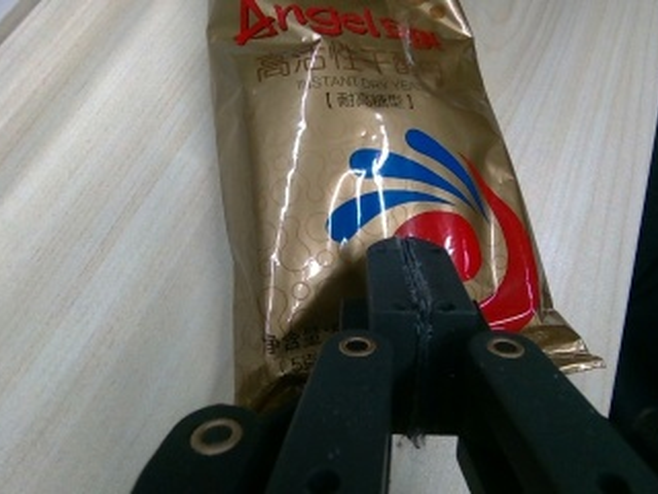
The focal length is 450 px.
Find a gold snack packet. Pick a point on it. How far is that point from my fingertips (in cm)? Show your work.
Where the fingertips would meet: pixel (402, 277), depth ≈ 11.4 cm
Gold snack packet: pixel (364, 159), depth ≈ 10.0 cm
Forward = object depth - fingertip depth = 10.0 - 11.4 = -1.4 cm
Right of the fingertips ≈ -0.9 cm
Down from the fingertips ≈ -2.7 cm
Total distance = √(forward² + right² + down²) = √((-1.4)² + (-0.9)² + (-2.7)²) = 3.2 cm
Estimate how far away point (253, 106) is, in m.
0.100
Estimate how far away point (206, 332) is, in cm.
12.0
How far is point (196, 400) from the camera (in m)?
0.115
